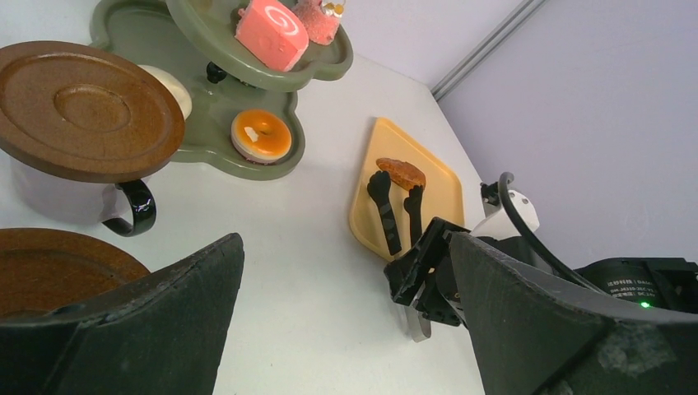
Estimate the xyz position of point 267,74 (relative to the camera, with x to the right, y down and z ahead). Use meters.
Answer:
(-0.070, -0.105, 0.298)

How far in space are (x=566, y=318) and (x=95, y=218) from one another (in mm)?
306

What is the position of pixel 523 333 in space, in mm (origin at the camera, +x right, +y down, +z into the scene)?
(44, 34, 88)

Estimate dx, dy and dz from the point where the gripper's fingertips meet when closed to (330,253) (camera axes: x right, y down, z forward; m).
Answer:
(-0.022, 0.047, 0.267)

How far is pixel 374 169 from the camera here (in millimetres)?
569

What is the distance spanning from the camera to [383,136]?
2.102 ft

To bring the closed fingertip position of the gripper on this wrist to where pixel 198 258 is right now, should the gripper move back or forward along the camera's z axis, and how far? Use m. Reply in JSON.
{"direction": "back", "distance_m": 0.038}

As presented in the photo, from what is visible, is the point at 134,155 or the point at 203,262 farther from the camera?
the point at 134,155

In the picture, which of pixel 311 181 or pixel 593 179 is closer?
pixel 311 181

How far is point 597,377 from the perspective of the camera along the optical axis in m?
0.064

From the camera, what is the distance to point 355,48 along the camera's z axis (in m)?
0.769

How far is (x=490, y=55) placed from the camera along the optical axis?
0.884 m

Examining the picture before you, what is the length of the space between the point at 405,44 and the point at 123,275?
786 mm

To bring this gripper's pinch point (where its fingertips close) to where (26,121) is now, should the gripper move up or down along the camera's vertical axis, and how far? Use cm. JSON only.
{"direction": "up", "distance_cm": 6.1}

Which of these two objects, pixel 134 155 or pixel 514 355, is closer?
pixel 514 355

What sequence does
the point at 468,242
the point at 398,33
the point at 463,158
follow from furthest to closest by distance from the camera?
the point at 463,158 > the point at 398,33 > the point at 468,242

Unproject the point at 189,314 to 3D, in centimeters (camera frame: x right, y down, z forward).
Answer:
(-4.5, 3.3, 9.8)

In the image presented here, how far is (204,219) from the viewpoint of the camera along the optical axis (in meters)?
0.340

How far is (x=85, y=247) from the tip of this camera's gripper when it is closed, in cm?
11.6

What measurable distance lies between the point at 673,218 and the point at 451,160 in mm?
400

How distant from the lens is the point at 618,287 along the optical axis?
9.53 inches

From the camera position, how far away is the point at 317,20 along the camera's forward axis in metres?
0.382

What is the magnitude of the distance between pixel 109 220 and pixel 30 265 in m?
0.142

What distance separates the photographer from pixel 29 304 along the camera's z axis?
13.7 cm

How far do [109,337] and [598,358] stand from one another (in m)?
0.090

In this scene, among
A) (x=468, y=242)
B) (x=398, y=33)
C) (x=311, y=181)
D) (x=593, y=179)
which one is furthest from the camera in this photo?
(x=398, y=33)

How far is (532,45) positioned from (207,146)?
776 mm
